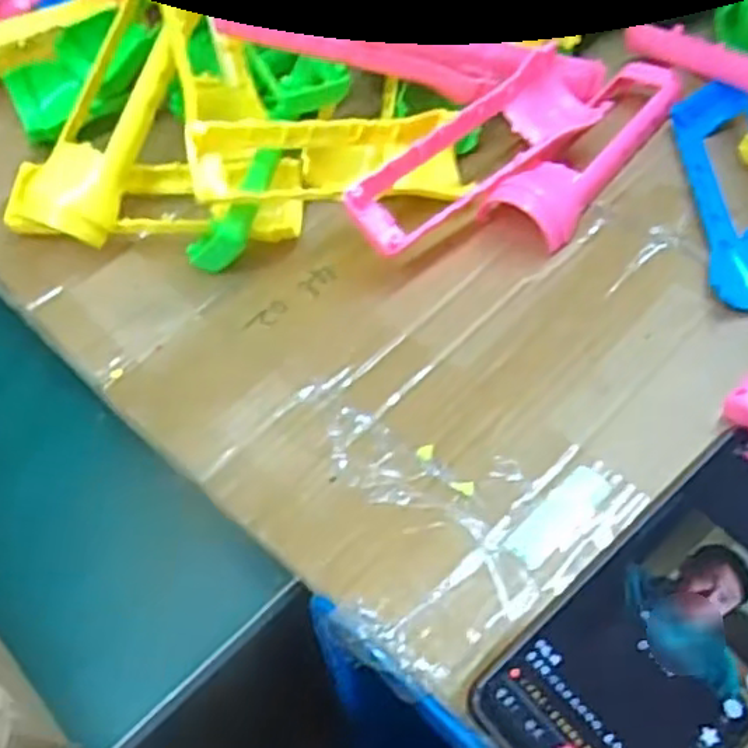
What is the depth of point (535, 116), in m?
0.42
